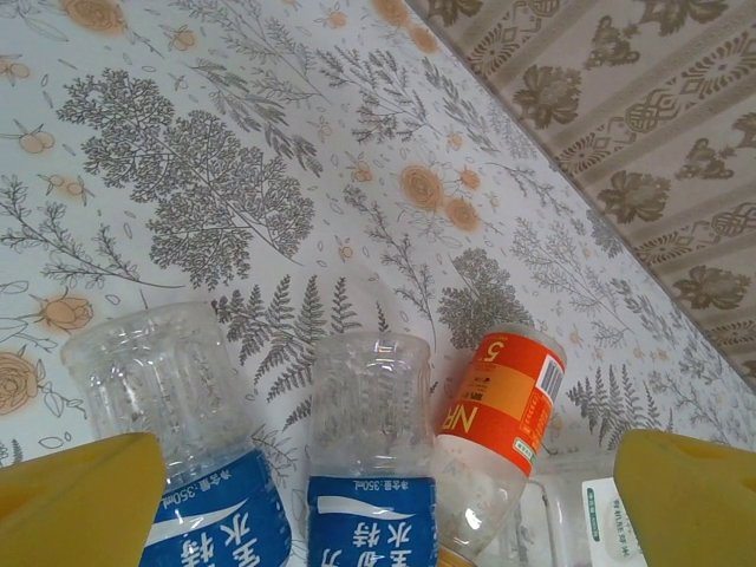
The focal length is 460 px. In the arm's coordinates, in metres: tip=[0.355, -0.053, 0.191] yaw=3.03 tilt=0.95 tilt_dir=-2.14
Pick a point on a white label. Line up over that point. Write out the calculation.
White label: pixel (612, 542)
Spot straight below the gripper: (239, 458)
Error right in the image ≈ 0.233 m
Error up in the image ≈ -0.050 m
Image right, in the arm's axes = (cos(yaw), sin(yaw)) = (cos(3.03), sin(3.03)) = (-0.994, 0.111)
Image up, in the arm's axes = (-sin(yaw), cos(yaw)) = (-0.111, -0.994)
Move = error right * image right + error up * image up = 0.233 * (-0.994, 0.111) + (-0.050) * (-0.111, -0.994) = (-0.226, 0.076) m
Goal = tip + move = (0.355, -0.053) + (-0.226, 0.076) = (0.129, 0.023) m
Length of the move = sqrt((-0.226)^2 + 0.076^2) = 0.238 m
Lined up before moving (within 0.02 m)? 0.238 >= 0.02, so no
